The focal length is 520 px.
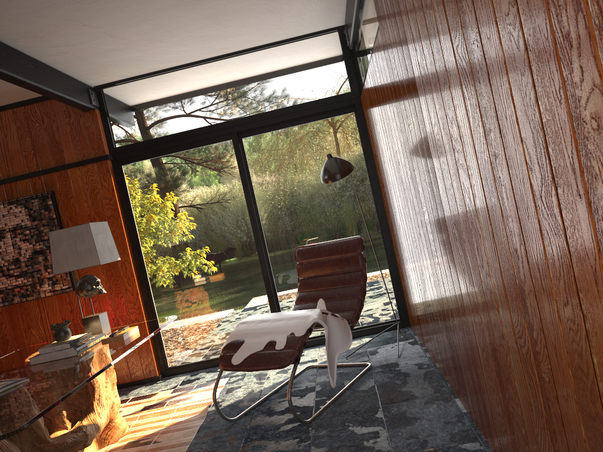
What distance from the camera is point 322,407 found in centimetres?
299

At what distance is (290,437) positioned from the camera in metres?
2.73

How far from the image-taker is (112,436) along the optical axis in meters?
3.21

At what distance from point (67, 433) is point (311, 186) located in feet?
8.45

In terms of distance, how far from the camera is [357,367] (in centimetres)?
363

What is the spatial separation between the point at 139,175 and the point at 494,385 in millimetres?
3493

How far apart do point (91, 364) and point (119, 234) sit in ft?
6.66

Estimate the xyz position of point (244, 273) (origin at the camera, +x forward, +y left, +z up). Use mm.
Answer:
(4471, 492, -406)

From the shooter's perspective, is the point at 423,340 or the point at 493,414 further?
the point at 423,340

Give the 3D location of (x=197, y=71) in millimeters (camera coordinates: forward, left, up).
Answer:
(4426, 881, 1310)

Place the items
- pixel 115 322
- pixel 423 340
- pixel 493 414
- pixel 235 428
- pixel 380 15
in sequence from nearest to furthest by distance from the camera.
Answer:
pixel 493 414 → pixel 380 15 → pixel 235 428 → pixel 423 340 → pixel 115 322

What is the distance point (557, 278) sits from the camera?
1.10 metres

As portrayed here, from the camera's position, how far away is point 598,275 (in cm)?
92

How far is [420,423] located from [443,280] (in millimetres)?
731

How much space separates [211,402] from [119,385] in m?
1.34

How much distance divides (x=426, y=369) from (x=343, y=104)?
2.23m

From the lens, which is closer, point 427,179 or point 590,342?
point 590,342

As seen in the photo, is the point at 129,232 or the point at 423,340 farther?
the point at 129,232

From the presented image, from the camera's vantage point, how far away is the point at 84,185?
4436 mm

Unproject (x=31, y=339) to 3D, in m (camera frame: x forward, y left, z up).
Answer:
(4.52, 2.34, -0.99)

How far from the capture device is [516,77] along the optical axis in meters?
1.08

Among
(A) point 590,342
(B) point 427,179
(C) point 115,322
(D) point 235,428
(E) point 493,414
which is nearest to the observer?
(A) point 590,342

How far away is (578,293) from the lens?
102cm
